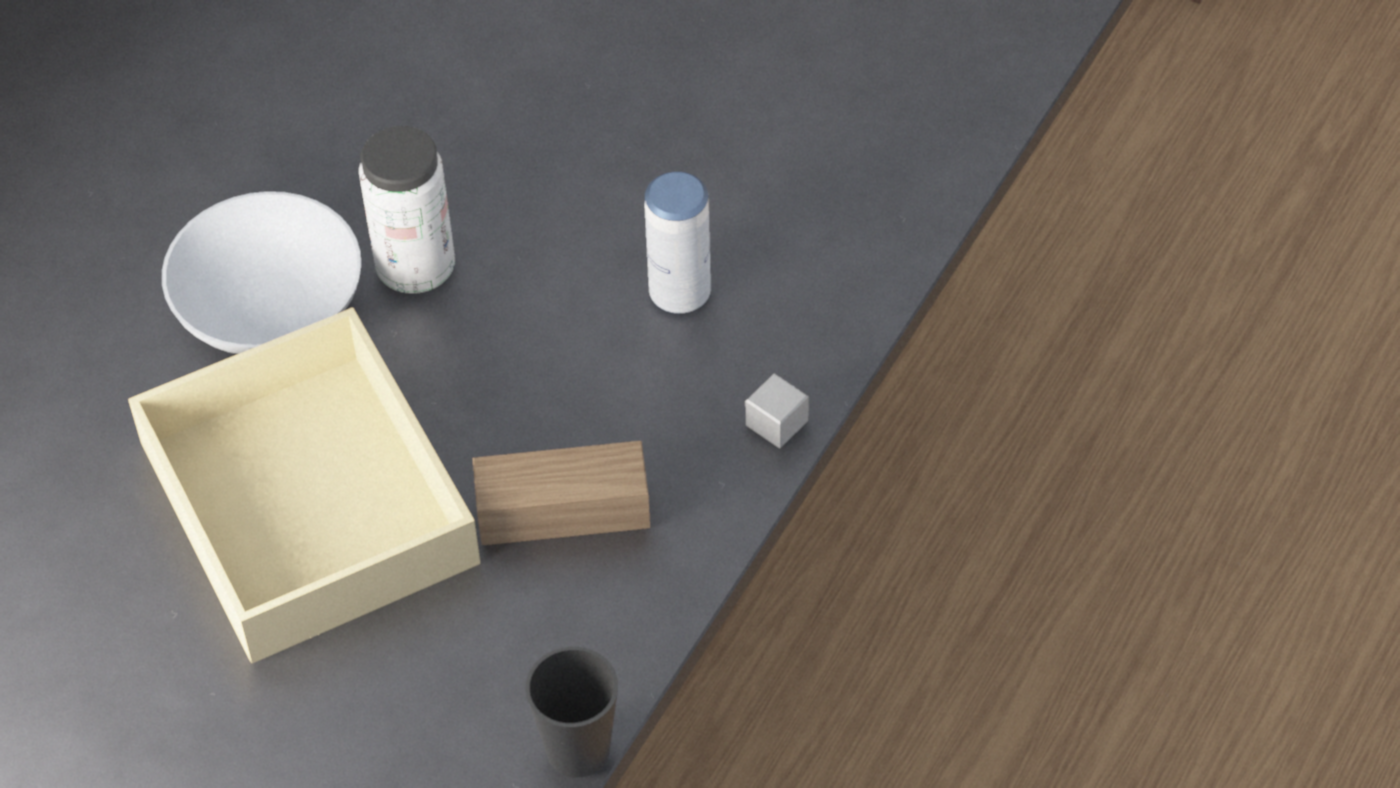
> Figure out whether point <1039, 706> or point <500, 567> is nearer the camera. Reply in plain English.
That's point <500, 567>.
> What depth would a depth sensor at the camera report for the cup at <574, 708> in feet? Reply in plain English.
7.7 feet or so.
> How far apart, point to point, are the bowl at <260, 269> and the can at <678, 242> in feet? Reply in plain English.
It comes to 1.3 feet.
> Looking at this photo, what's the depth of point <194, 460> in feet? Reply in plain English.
8.2 feet.
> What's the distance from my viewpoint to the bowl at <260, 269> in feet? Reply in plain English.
The depth is 8.6 feet.
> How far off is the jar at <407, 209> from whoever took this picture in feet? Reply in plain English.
It's about 8.2 feet away.
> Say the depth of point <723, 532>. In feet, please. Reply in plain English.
That's 8.1 feet.
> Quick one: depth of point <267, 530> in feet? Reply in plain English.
Roughly 8.1 feet.
